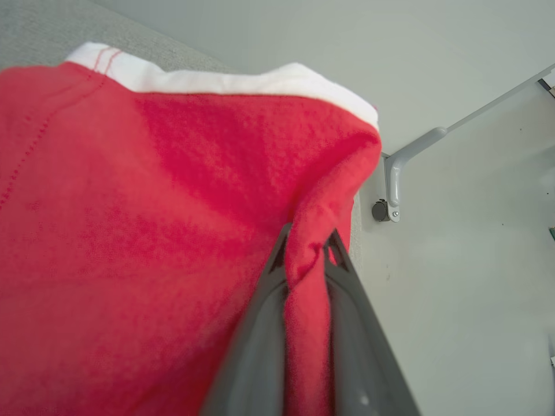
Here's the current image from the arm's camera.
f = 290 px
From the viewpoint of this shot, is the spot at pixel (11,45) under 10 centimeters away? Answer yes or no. No.
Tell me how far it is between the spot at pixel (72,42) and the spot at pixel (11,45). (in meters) About 0.035 meters.
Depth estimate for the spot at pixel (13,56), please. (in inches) About 7.0 inches.
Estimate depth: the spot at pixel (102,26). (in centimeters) About 21.9 centimeters.
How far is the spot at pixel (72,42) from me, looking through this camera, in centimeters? About 20.1 centimeters.
